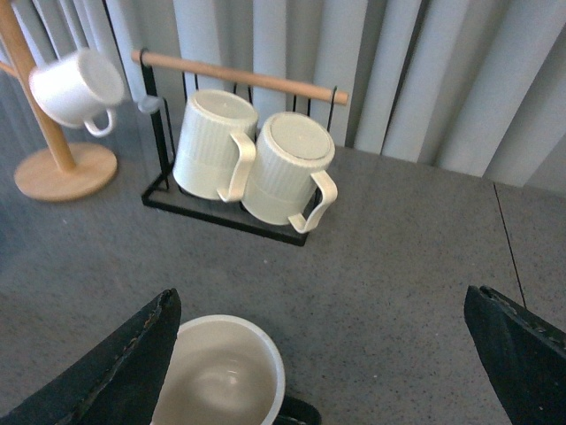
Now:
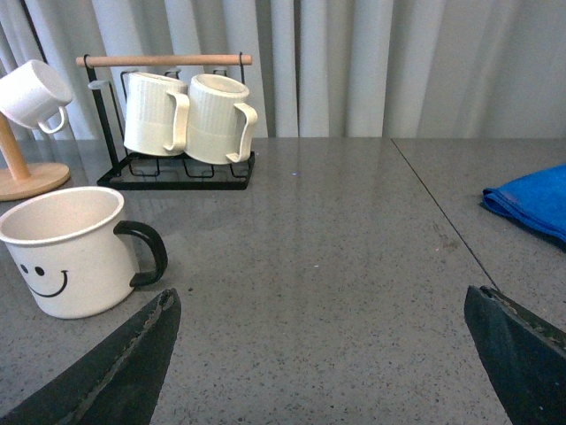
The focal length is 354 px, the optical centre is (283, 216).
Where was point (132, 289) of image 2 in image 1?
hidden
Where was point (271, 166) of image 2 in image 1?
[339, 208]
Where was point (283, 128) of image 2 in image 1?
[365, 138]
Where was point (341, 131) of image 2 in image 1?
[434, 154]
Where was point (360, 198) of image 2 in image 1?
[437, 300]
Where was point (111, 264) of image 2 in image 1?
hidden
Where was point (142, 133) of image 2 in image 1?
[194, 172]
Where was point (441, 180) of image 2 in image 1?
[547, 288]
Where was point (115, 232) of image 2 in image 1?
hidden
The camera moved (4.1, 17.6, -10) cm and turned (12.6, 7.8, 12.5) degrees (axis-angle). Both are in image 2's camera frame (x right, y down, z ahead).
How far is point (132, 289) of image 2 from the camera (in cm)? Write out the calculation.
Same point in image 1: hidden, so can't triangulate
Depth by eye ≈ 33.0 cm
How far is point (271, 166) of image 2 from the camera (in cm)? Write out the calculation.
Same point in image 1: (339, 208)
Lens distortion: small
With the camera's turn undone = (339, 208) rotated by (-12.6, -7.8, -12.5) degrees = (297, 279)
Parallax in y = 279 − 166 = 113 px
Pixels from centre = 279 − 216 = 63 px
Depth = (focal length × move down − pixels from centre × move ahead) ÷ parallax = (354 × 17.6 − 63 × (-10)) ÷ 113 = (6230.4 − (-630)) ÷ 113 = 6860.4 ÷ 113 = 60.7 cm
